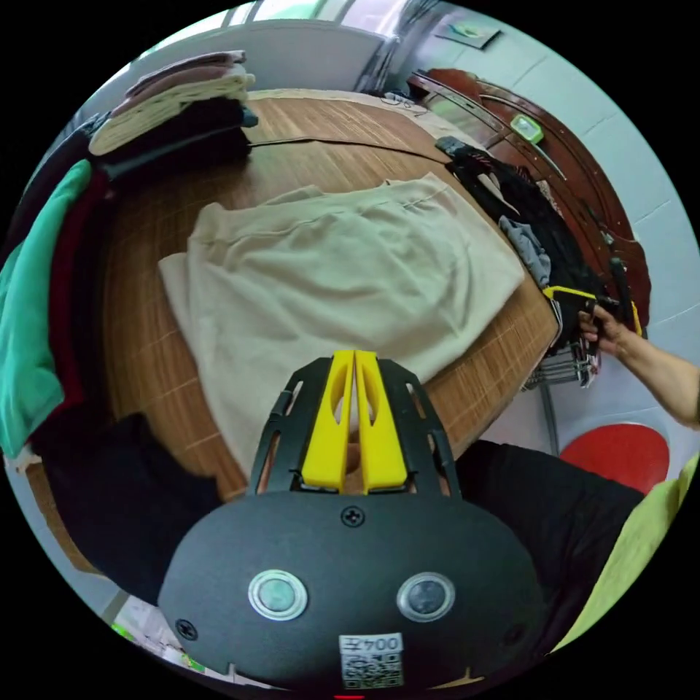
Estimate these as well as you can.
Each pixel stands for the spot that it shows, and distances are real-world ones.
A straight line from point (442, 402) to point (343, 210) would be 0.796m long.
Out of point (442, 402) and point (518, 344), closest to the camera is point (442, 402).
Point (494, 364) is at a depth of 0.790m.
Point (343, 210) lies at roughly 0.657m from the camera.
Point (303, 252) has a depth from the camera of 0.598m.
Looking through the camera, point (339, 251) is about 0.621m away.
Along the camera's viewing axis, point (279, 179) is 0.683m out.
